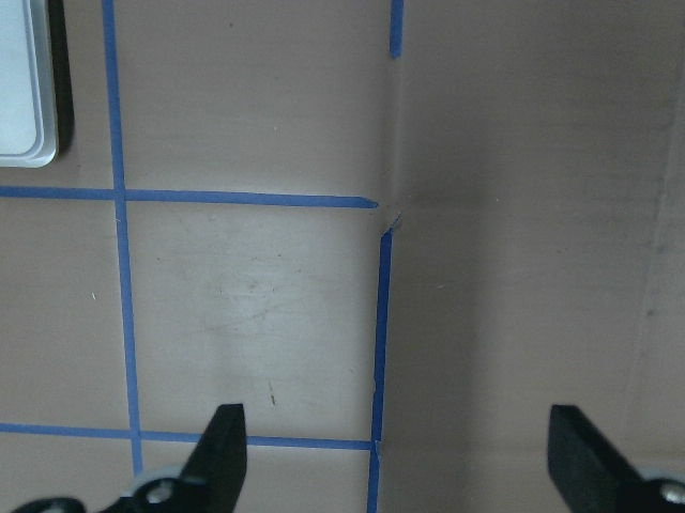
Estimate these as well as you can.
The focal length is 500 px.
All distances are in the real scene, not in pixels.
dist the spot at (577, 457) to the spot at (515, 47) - 374 millimetres
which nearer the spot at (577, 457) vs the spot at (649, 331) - The spot at (577, 457)
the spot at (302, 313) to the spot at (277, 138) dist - 160 millimetres
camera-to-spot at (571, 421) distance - 124 millimetres
